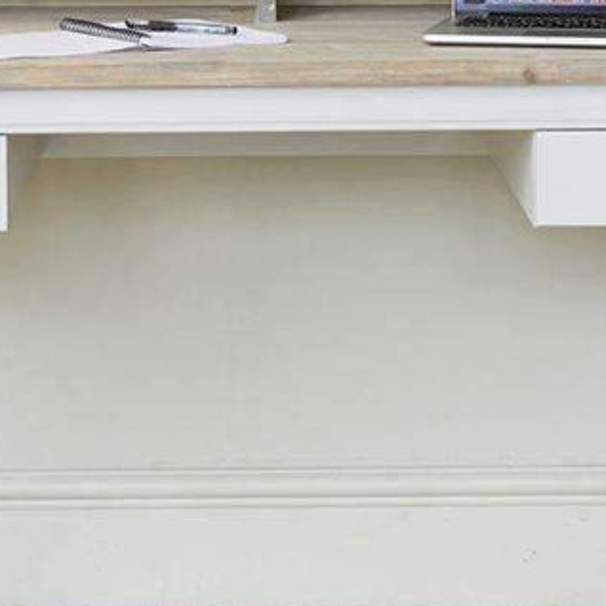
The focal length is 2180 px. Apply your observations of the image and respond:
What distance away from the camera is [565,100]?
2217 millimetres

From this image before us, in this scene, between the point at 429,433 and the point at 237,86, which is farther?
the point at 429,433

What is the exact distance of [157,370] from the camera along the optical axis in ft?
9.20

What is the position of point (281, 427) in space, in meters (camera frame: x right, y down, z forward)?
(-0.03, 0.16, 2.82)

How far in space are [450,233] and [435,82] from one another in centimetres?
61

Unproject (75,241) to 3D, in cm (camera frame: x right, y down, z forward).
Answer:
(-29, -8, 277)

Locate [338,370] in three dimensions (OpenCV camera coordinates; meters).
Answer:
(0.05, 0.09, 2.81)

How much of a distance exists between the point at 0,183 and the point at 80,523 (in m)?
0.75

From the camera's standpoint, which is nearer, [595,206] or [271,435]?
[595,206]

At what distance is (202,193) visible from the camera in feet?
9.08

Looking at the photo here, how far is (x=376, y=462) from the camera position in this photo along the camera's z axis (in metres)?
2.84

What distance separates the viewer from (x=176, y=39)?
2.30 m

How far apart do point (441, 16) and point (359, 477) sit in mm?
609

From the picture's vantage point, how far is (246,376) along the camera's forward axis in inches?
111

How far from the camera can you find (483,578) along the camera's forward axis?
9.36 ft

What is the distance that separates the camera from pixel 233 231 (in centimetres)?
278

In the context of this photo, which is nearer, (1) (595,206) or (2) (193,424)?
(1) (595,206)

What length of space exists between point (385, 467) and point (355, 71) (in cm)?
78

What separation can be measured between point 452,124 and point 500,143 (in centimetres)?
37

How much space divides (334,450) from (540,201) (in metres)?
0.70

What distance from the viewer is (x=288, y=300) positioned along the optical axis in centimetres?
280
